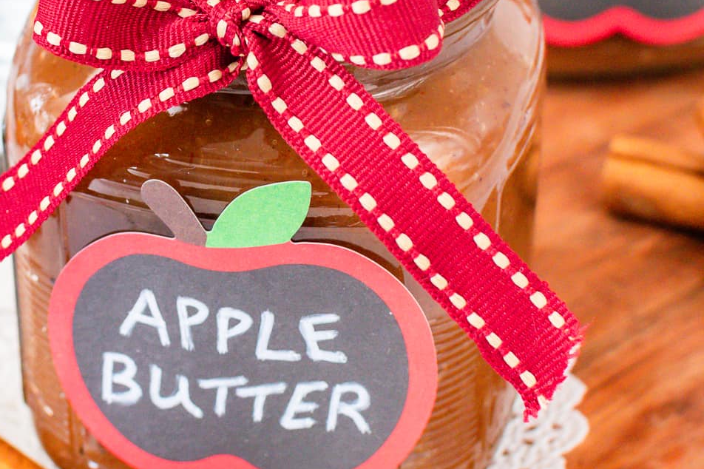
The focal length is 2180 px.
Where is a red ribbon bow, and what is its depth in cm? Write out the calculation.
Position in the image: (301, 106)
Endpoints: (41, 11), (577, 331)
Span in the image = sqrt((577 - 41)^2 + (331 - 11)^2) = 624 px
Real span ≈ 9.2 cm
Depth = focal length * real span / span in the image = 2180 * 9.2 / 624 = 32.1 cm
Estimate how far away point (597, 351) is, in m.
0.397
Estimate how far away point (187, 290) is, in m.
0.335
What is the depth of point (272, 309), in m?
0.333
